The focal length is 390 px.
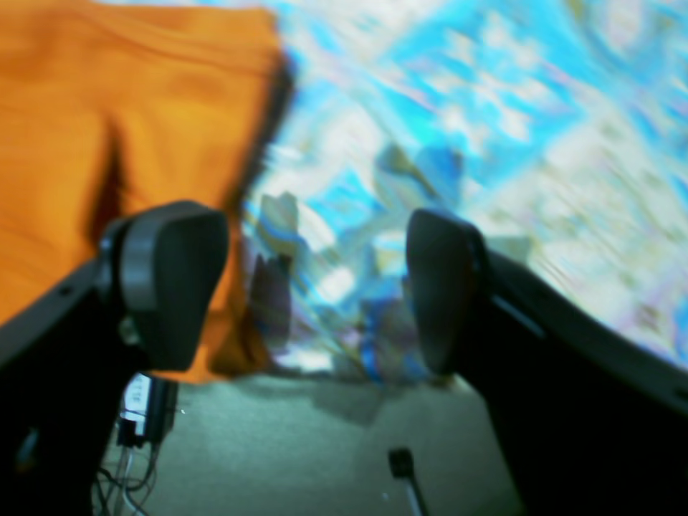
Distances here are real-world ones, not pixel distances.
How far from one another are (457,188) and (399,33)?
0.263 feet

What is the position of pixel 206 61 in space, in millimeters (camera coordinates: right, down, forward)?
(-57, -82, 158)

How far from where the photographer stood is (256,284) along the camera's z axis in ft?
0.632

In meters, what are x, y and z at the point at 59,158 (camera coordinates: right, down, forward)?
(-0.127, -0.045, 0.161)

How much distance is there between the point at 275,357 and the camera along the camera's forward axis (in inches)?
7.74

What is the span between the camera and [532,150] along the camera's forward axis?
0.208 m

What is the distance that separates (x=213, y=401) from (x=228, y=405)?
0.039 meters

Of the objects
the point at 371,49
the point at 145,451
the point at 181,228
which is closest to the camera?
the point at 181,228

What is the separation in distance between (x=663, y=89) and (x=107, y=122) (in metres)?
0.271

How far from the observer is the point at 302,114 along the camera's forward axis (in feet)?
0.625

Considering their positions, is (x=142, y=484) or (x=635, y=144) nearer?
(x=635, y=144)

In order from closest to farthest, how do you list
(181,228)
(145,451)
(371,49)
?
1. (181,228)
2. (371,49)
3. (145,451)

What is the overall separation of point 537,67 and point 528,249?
90mm

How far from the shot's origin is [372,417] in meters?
1.054

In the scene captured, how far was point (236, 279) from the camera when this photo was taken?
0.622 ft

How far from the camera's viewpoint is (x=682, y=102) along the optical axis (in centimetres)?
21.8

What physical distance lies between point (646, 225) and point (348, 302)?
159 mm

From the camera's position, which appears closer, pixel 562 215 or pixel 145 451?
pixel 562 215

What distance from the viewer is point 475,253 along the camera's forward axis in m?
0.083

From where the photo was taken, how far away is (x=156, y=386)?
86.3cm

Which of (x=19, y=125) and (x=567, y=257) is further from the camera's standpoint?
(x=567, y=257)

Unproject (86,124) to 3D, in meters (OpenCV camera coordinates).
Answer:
(-0.115, -0.060, 0.162)

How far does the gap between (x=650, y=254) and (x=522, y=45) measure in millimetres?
126
